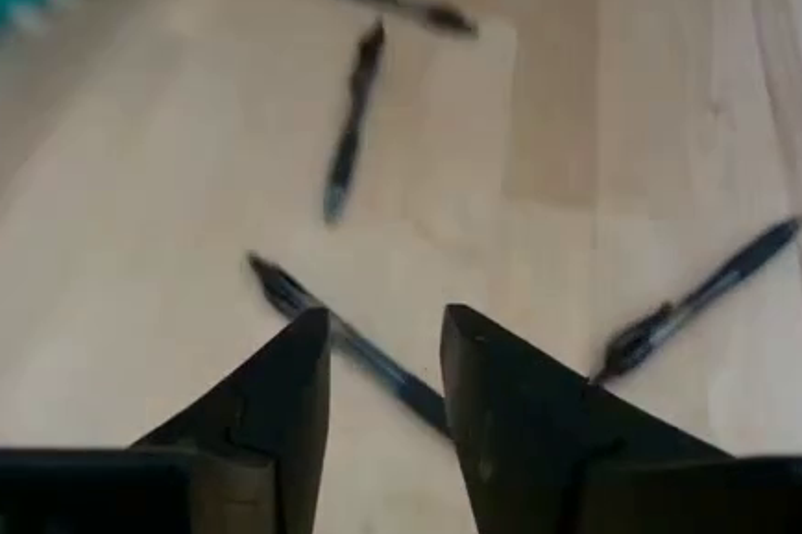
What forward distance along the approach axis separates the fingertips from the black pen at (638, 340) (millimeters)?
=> 126 millimeters.
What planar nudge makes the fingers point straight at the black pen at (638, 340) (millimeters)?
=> 121 millimeters to the right and 74 millimeters down.
